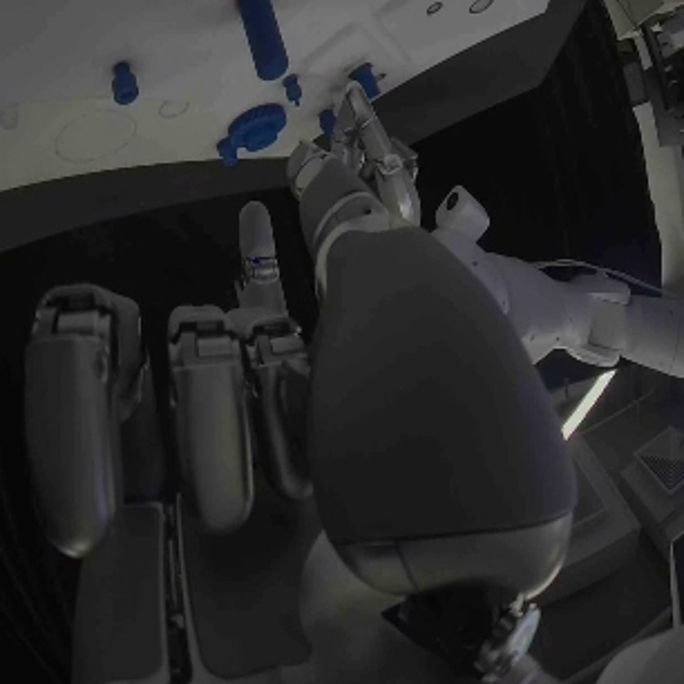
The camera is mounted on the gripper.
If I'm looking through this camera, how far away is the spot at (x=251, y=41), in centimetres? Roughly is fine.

10 centimeters

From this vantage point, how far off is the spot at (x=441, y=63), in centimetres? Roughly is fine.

28 centimeters

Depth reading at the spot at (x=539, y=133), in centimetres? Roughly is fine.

102 centimeters

